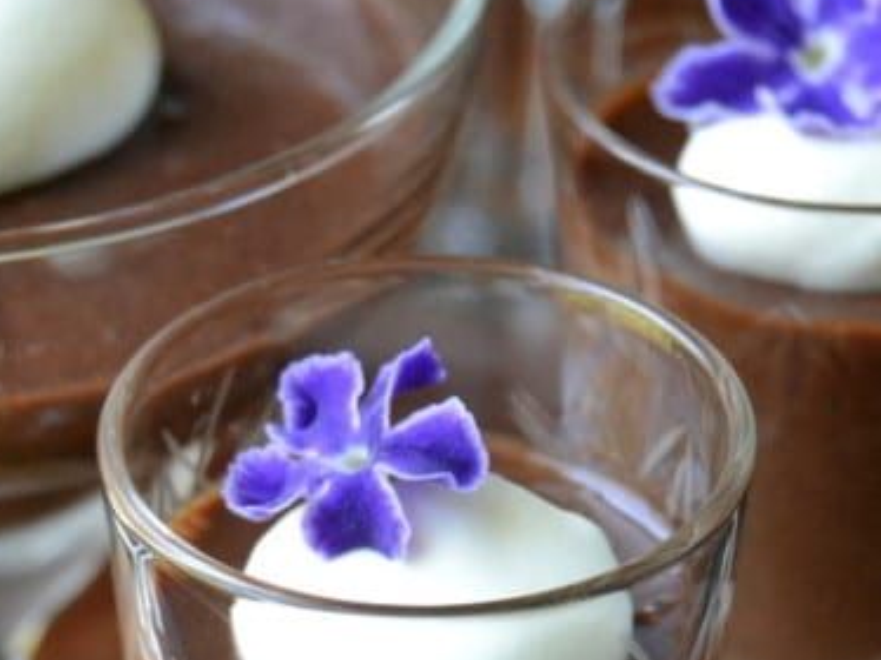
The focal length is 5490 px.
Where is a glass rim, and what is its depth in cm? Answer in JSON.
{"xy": [502, 604], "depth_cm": 36.5}
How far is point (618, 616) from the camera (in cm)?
37.3
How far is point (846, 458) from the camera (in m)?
0.41
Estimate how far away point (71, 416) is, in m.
0.41
